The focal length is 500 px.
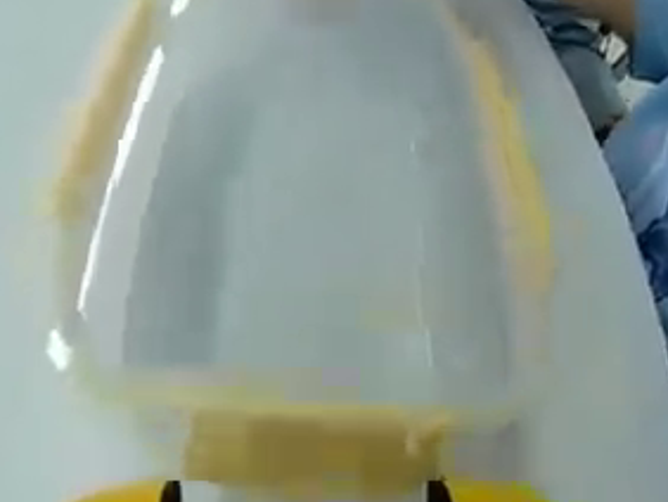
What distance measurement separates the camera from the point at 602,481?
0.189m

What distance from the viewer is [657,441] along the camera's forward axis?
0.677 feet

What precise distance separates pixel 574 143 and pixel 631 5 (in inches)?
6.98

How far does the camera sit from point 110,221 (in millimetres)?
202

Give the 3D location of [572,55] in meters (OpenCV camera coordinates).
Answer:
(0.438, -0.352, 0.787)

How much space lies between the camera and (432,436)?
0.186m

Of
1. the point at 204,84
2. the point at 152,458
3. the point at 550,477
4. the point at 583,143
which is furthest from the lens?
the point at 583,143

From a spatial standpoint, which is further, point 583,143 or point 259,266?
point 583,143

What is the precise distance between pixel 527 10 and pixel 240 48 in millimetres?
293

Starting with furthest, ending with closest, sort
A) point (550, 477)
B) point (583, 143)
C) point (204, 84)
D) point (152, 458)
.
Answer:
point (583, 143) → point (204, 84) → point (550, 477) → point (152, 458)

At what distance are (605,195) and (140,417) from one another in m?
0.294

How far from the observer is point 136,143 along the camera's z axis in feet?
0.745

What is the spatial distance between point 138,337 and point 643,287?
272 millimetres

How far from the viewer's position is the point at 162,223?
0.682 feet

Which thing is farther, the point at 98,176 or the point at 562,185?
the point at 562,185

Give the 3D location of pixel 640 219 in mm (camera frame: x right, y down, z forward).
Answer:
(240, -25, 336)

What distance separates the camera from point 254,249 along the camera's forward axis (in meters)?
0.211

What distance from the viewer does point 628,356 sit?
229mm

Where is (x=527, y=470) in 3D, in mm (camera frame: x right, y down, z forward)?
(83, 92, 186)

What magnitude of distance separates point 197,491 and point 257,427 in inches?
1.28

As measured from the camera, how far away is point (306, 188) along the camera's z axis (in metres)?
0.235

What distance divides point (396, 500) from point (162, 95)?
0.225 m

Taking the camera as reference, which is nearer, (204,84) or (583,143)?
(204,84)
